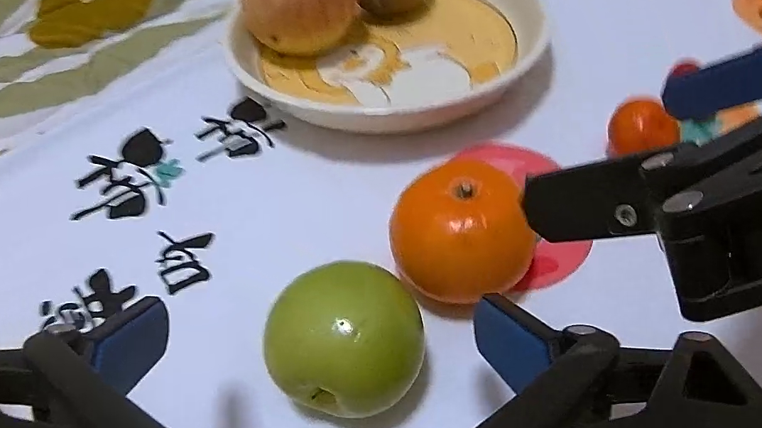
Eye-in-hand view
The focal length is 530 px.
the green apple width across - 5.2cm
the orange at (464, 239) distance from viewpoint - 18.3cm
deeper of the green apple and the plate - The plate
